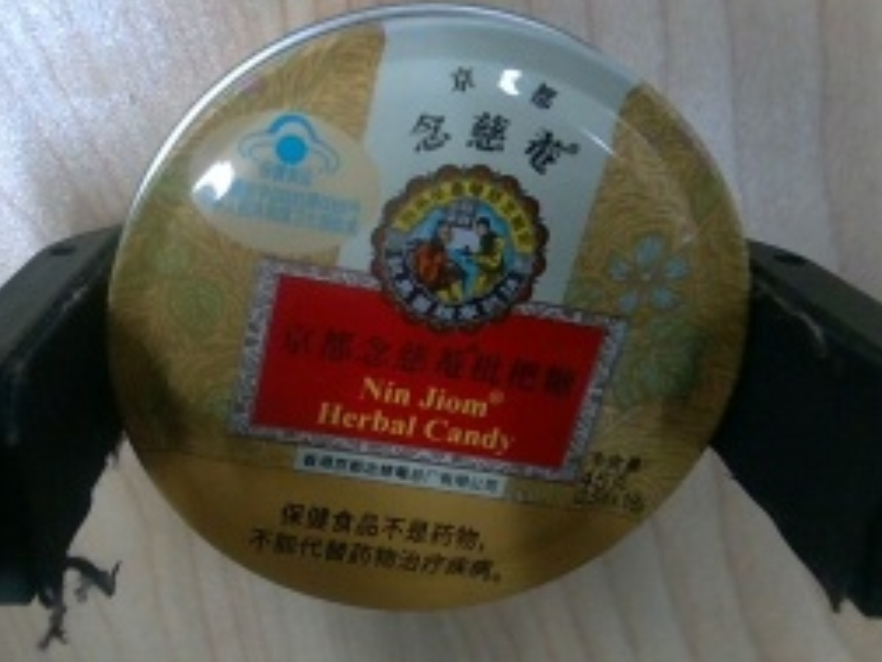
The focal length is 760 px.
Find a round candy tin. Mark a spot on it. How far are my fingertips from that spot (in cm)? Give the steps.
Where the fingertips would meet: pixel (395, 285), depth ≈ 11.2 cm
Round candy tin: pixel (428, 302), depth ≈ 7.1 cm
Ahead = object depth − fingertip depth = 7.1 − 11.2 = -4.1 cm
Right of the fingertips ≈ 0.0 cm
Down from the fingertips ≈ -0.1 cm
Distance = √(ahead² + right² + down²) = √((-4.1)² + 0.0² + (-0.1)²) = 4.1 cm
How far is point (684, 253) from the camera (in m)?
0.071
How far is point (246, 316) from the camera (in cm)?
7.1
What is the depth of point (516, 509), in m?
0.078
